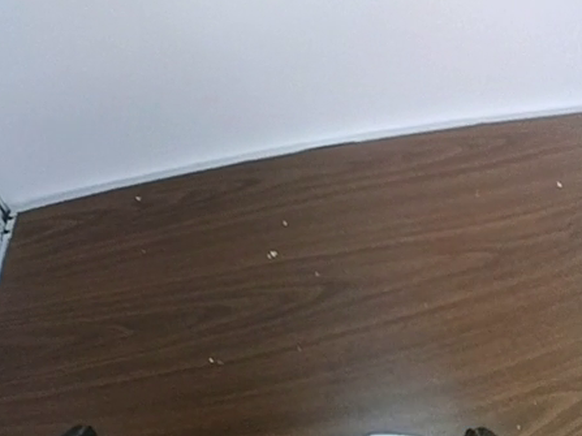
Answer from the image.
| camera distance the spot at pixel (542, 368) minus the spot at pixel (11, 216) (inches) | -9 |
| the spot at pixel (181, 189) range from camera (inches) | 23 |
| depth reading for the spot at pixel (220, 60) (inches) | 21 |
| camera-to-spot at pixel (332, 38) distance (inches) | 21 |
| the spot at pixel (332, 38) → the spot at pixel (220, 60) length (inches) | 6 |
